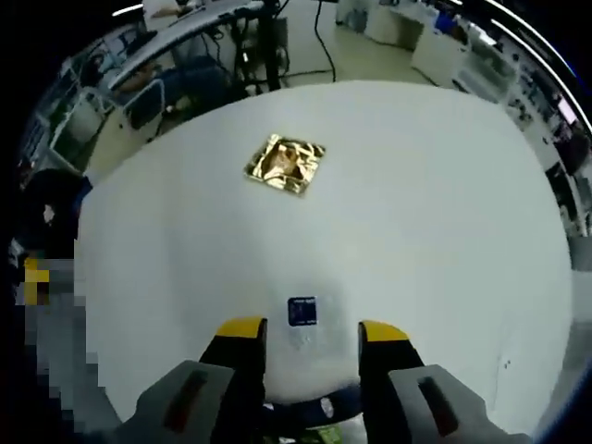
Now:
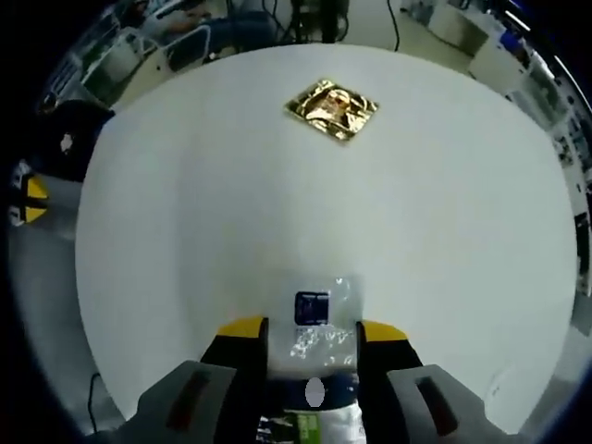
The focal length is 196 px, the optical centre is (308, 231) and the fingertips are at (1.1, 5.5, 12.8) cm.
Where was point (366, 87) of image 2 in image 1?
[312, 131]
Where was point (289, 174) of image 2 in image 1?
[261, 232]
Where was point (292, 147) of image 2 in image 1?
[256, 208]
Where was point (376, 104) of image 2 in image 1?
[322, 147]
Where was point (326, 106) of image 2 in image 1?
[279, 162]
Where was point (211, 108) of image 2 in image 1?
[179, 182]
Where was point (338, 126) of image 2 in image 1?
[292, 179]
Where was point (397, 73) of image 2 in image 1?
[340, 105]
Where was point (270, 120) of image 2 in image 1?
[232, 186]
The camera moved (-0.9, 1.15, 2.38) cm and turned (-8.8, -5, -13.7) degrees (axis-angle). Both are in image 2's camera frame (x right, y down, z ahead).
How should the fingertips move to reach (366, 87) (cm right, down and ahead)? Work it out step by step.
Match in image 1: (312, 131)
Lens distortion: too large to triangulate
Estimated depth: about 14.8 cm
Right of the camera: about 5.7 cm
Down from the camera: about -14.1 cm
Offset = (right, down, depth) - fingertips = (5.7, -14.1, 14.8) - (1.1, 5.5, 12.8) = (4.6, -19.6, 2.0) cm
Between the fingers? no
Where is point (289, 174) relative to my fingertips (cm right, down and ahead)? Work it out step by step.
Match in image 1: (261, 232)
Lens distortion: too large to triangulate
Estimated depth: about 13.3 cm
Right of the camera = (x - centre x) * depth / focal length = (289 - 308) * 13.3 / 196 = -1.3 cm
Down from the camera = (y - centre y) * depth / focal length = (174 - 231) * 13.3 / 196 = -3.9 cm
Offset = (right, down, depth) - fingertips = (-1.3, -3.9, 13.3) - (1.1, 5.5, 12.8) = (-2.4, -9.4, 0.5) cm
Between the fingers? no
